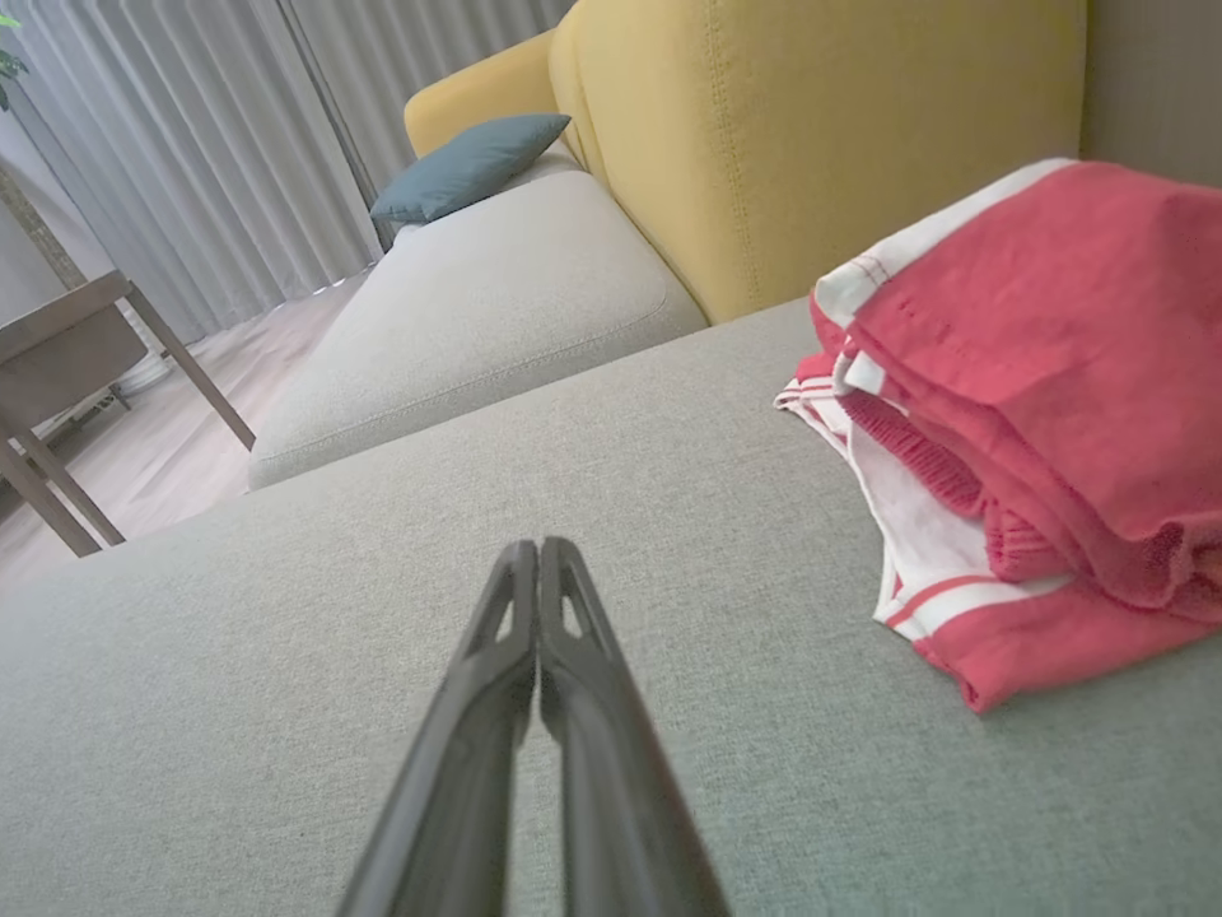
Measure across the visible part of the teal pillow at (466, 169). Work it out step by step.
Real size ≈ 52.4 cm
Edges: (390, 219), (553, 114)
Apparent size = √((553 - 390)² + (219 - 114)²) = 194 px
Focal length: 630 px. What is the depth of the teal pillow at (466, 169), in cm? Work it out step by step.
Distance from the camera = focal length × real size / apparent size = 630 × 52.4 / 194 = 170.2 cm
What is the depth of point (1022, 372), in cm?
18.1
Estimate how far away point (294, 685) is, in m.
0.291
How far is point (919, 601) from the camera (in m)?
0.193
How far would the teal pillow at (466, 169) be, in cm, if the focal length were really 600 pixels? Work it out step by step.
Distance from the camera = focal length × real size / apparent size = 600 × 52.4 / 194 = 162.1 cm
